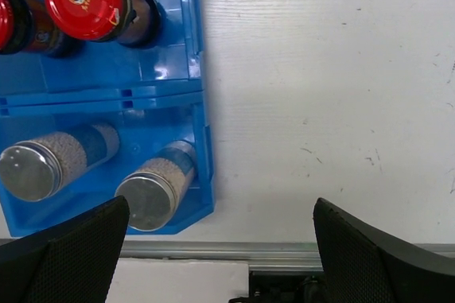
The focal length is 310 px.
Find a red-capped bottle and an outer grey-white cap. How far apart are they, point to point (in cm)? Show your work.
Red-capped bottle: at (98, 8), depth ≈ 25.6 cm
Outer grey-white cap: at (29, 171), depth ≈ 29.2 cm
Gap in the image plane ≈ 15.8 cm
Depth gap = 29.2 − 25.6 = 3.6 cm
Distance = √(gap in the image plane² + depth gap²) = √(15.8² + 3.6²) = 16.2 cm
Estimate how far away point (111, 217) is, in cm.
13.0
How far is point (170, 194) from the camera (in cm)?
29.4
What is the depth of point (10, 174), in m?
0.294
